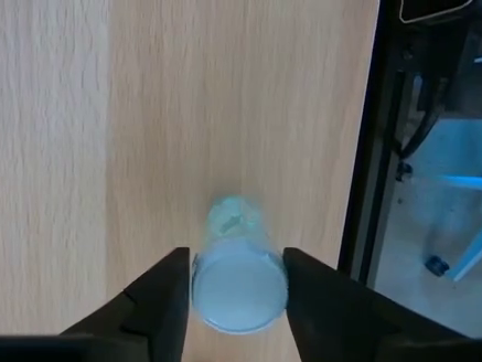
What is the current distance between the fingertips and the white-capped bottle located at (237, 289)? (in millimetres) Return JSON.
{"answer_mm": 15}
